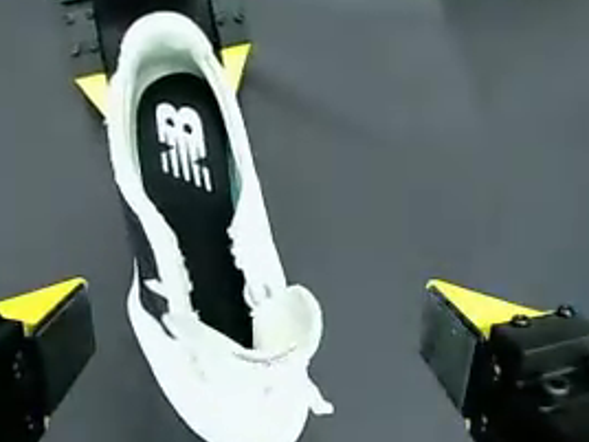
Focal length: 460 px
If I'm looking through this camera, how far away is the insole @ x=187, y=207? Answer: 0.29 m.
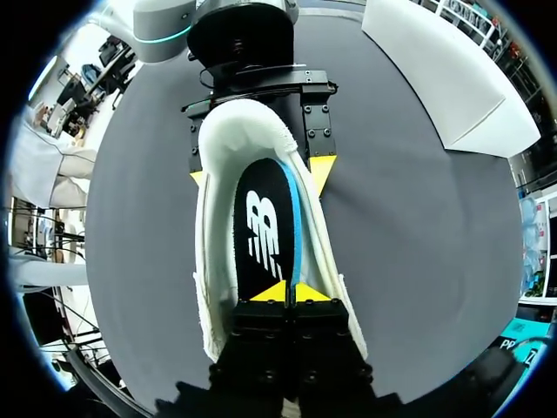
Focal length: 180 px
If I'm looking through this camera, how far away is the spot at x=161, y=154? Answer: 0.20 m.
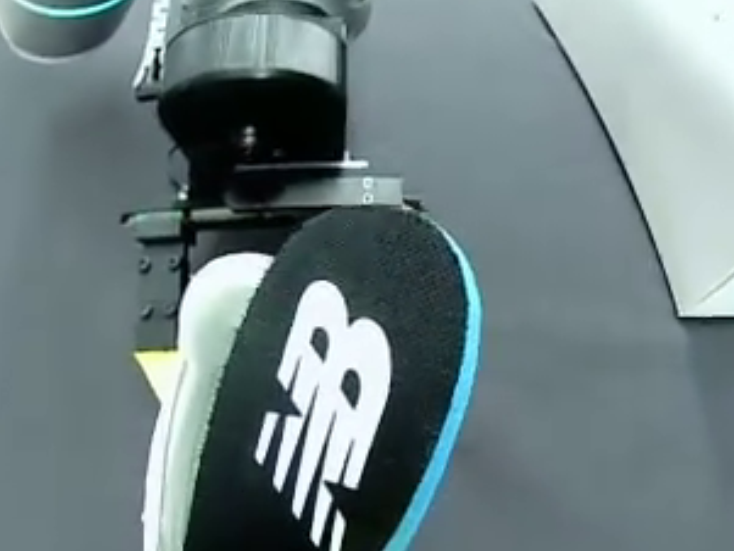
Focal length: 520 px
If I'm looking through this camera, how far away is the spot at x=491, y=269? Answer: 0.30 m.
